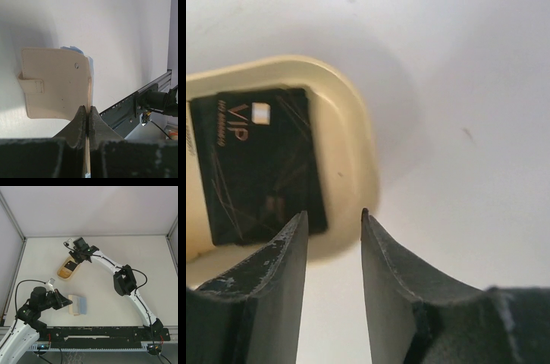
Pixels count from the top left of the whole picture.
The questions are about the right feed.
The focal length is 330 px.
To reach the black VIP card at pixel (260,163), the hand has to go left.
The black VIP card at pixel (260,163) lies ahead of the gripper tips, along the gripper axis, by 2 inches.
